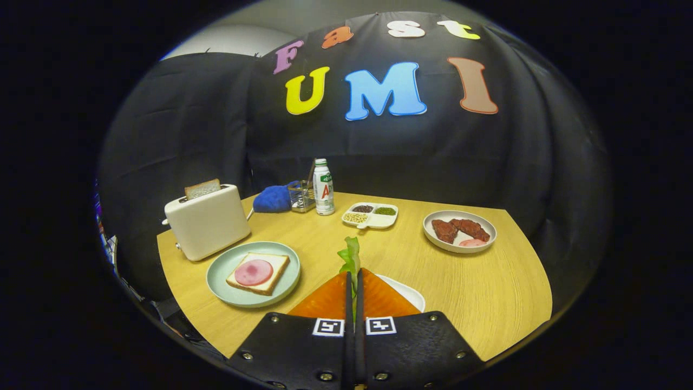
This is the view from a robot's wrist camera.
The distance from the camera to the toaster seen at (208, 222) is 12 inches.
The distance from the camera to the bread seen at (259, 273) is 10 inches.
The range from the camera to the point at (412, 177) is 26 inches.
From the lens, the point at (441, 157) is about 22 inches away.
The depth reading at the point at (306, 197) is 25 inches.
